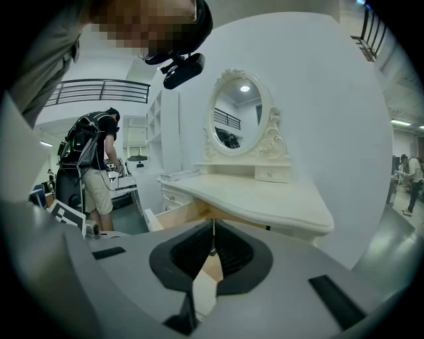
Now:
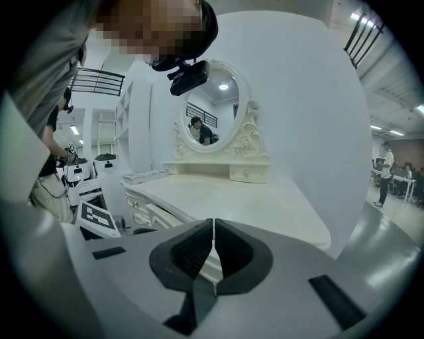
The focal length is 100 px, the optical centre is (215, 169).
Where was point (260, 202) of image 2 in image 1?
[280, 198]
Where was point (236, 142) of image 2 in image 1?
[261, 146]
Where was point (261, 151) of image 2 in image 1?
[284, 153]
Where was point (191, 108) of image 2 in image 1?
[217, 112]
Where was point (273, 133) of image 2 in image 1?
[295, 135]
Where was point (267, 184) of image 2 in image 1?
[289, 184]
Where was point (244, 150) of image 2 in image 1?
[268, 153]
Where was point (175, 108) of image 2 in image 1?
[204, 115]
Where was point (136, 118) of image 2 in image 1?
[168, 125]
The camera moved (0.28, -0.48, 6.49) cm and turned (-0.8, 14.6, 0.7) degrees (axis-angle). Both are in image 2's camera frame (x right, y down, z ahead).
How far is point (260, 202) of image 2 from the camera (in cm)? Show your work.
In image 1: (280, 198)
Lens distortion: too large to triangulate
Depth by eye ~ 25.0 cm
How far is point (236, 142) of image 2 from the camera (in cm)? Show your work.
In image 1: (261, 146)
Lens distortion: small
Corrected for the turn = (261, 146) rotated by (0.8, -14.6, -0.7) degrees = (233, 146)
Disparity in y = 146 - 142 = 4 px, too small to triangulate
Depth by eye ~ 53.2 cm
